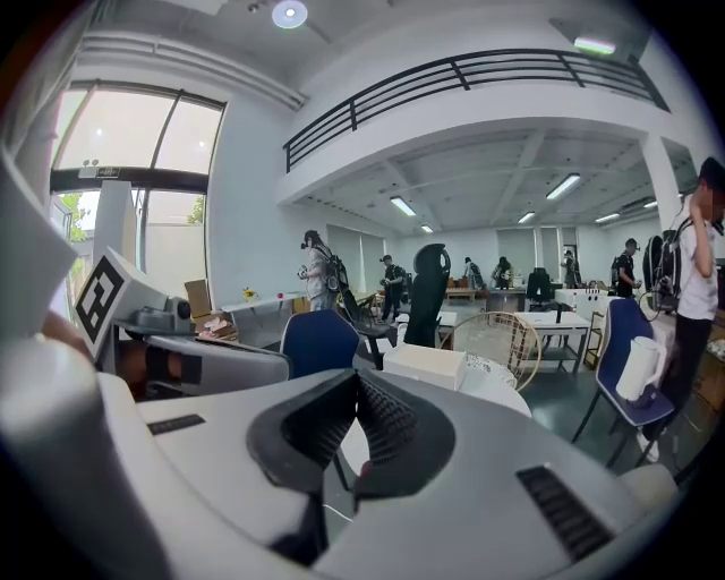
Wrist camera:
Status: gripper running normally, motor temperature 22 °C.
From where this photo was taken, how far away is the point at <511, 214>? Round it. 3.8 metres
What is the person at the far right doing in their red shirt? The shirt is white, not red; they have a hand raised near their face.
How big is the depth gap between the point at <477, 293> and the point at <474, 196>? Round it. 1.7 metres
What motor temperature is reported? 22 °C
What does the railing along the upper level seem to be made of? Dark painted metal
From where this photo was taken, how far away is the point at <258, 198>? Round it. 2.5 metres
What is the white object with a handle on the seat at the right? It looks like a white pitcher or electric kettle.
